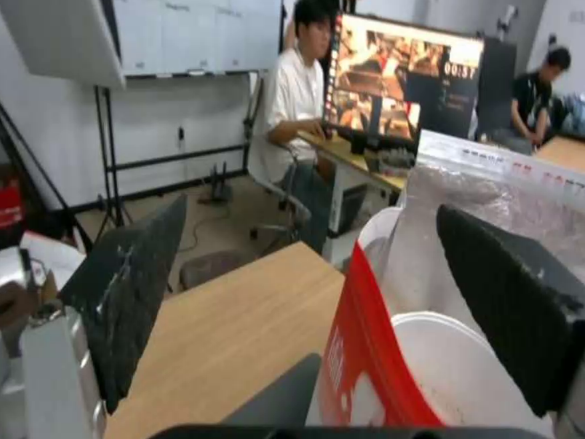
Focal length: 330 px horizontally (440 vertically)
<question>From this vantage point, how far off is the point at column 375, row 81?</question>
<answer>About 137 cm from the camera.</answer>
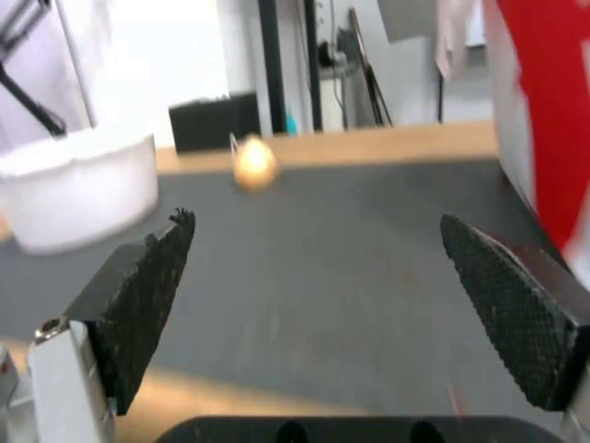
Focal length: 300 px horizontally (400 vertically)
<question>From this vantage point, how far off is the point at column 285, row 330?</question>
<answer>About 25 cm from the camera.</answer>
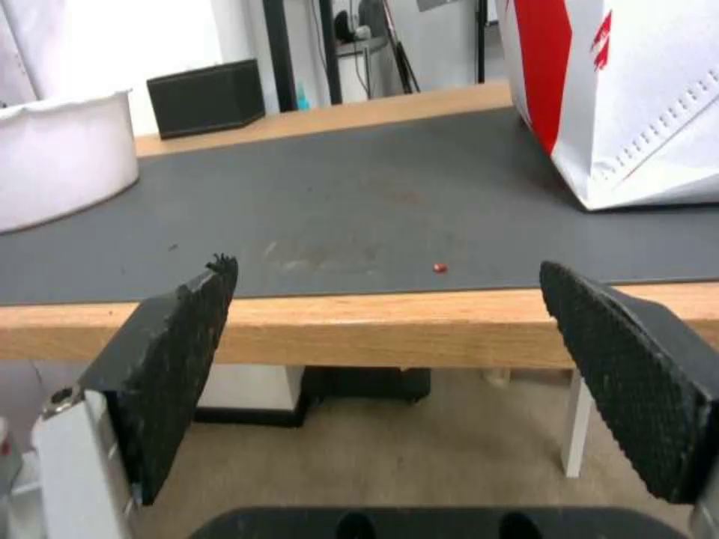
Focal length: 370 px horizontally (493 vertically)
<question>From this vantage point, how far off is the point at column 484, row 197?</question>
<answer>About 31 cm from the camera.</answer>
